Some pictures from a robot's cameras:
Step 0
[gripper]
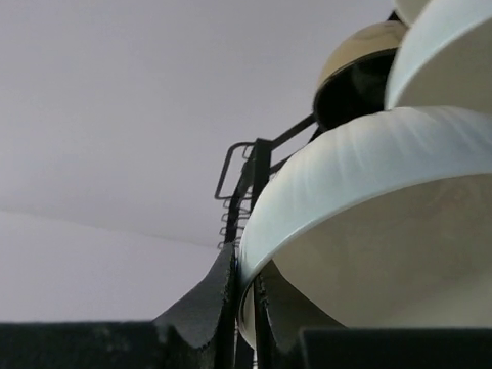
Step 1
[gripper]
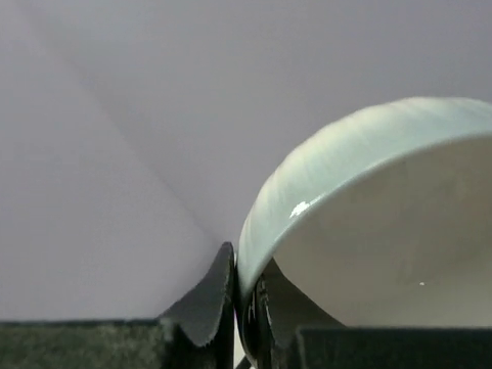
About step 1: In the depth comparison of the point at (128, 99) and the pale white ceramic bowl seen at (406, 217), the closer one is the pale white ceramic bowl seen at (406, 217).
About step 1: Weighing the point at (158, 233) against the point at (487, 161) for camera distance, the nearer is the point at (487, 161).
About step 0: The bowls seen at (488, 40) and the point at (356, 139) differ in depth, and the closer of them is the point at (356, 139).
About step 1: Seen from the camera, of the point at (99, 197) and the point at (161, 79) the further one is the point at (99, 197).
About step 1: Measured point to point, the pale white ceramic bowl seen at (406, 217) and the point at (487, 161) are 3.8cm apart.
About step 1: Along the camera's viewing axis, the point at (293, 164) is 11.7cm out.
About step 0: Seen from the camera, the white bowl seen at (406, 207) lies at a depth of 16.6cm.
